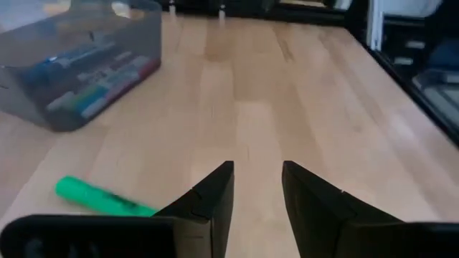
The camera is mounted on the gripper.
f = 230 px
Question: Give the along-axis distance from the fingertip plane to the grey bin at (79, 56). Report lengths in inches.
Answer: Around 5.3 inches

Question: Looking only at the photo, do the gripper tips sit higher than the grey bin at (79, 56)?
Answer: No

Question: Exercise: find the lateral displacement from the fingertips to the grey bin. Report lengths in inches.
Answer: 6.2 inches left

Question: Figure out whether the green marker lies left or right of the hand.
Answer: Left

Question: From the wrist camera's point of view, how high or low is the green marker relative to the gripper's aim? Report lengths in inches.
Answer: 1.9 inches down

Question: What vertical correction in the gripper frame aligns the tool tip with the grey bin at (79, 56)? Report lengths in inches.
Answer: 1.9 inches up

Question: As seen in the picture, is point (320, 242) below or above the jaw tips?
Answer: Below

